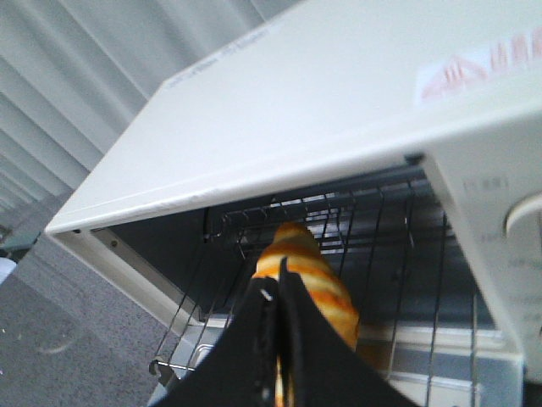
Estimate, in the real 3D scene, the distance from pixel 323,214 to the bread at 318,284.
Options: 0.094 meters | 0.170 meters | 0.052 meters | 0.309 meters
0.170 meters
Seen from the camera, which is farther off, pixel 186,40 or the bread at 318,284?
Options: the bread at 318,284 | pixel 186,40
pixel 186,40
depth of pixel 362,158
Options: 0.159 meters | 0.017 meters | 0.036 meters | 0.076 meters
0.159 meters
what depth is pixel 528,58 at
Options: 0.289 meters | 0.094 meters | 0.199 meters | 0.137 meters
0.137 meters
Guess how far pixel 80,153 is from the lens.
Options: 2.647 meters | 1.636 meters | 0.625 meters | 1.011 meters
1.011 meters
